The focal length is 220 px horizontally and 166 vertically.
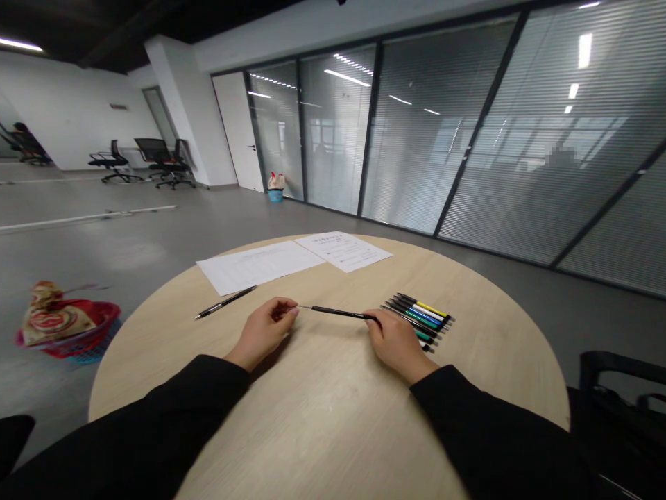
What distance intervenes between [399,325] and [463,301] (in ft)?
0.926

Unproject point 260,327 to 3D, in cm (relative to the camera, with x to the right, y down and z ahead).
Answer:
(-11.1, 16.1, 35.5)

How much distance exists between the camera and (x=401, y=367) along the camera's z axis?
31.3 cm

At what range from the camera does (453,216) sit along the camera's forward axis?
2786 millimetres

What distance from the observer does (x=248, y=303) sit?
19.97 inches

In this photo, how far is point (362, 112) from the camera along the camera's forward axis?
2.408 metres

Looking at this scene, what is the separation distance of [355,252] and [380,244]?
0.126m

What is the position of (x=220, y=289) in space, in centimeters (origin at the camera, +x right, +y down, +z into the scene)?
(-26.1, 12.4, 54.5)

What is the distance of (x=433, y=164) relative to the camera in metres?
6.139

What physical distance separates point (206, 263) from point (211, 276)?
0.281ft

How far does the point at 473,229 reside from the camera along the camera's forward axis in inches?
106.18

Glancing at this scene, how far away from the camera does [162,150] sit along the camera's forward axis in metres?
5.031

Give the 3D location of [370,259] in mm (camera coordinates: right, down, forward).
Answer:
(122, 40, 695)

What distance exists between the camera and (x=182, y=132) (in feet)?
13.945

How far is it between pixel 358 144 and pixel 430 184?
3.430 meters

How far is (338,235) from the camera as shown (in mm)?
891
